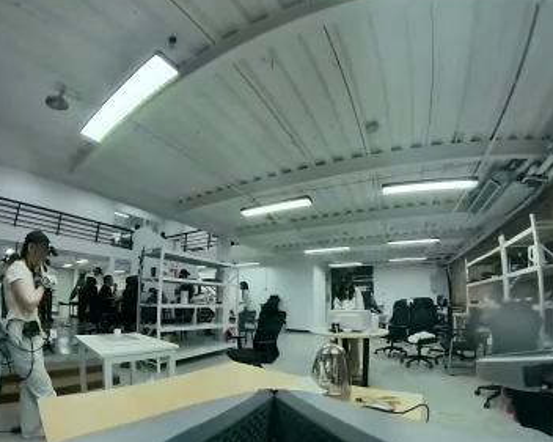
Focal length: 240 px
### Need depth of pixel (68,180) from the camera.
265.1 centimetres

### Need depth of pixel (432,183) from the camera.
265.5 centimetres

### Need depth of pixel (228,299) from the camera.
454.1 centimetres

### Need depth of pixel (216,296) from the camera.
454.6 centimetres

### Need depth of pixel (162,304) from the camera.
312.4 centimetres

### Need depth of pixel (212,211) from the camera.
459.2 centimetres

